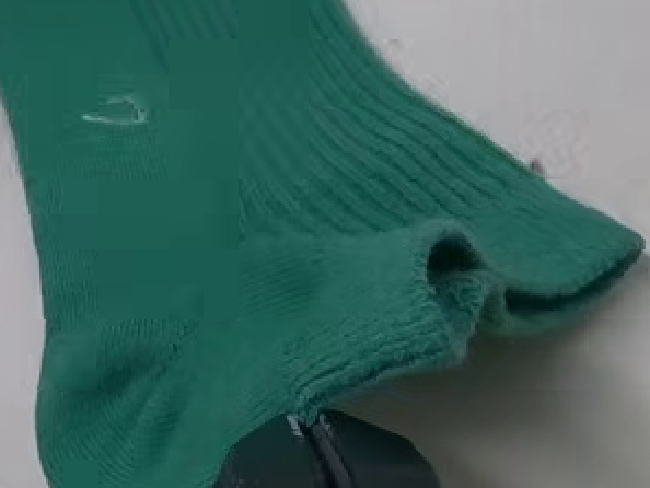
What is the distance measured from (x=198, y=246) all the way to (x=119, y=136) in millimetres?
38

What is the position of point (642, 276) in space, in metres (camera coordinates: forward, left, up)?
(0.129, -0.046, -0.005)

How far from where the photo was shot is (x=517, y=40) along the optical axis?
163 mm

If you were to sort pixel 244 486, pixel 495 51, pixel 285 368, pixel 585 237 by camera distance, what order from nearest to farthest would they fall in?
pixel 244 486 → pixel 285 368 → pixel 585 237 → pixel 495 51

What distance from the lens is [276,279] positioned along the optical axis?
13.3cm

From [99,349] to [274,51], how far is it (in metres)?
0.070

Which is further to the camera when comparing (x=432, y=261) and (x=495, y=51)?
(x=495, y=51)

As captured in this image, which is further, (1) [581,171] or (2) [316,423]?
(1) [581,171]

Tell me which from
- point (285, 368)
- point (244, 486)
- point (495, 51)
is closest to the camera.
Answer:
point (244, 486)

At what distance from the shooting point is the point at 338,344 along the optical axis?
0.104 m

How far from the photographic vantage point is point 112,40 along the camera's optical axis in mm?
193

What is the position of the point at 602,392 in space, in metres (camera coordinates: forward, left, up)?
(0.122, -0.039, -0.021)

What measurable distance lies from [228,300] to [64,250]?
0.133 feet

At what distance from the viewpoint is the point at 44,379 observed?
0.145m

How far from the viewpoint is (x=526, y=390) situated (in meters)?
0.125

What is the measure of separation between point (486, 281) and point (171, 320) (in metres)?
0.058

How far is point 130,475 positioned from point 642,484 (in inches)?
2.95

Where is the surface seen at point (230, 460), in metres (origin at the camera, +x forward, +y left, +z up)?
(0.079, 0.009, -0.021)

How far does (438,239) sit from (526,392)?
0.099ft

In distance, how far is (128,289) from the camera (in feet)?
0.493

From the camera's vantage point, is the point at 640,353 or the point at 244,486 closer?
the point at 244,486

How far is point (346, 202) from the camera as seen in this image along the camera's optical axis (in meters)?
0.145

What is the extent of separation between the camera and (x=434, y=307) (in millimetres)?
102
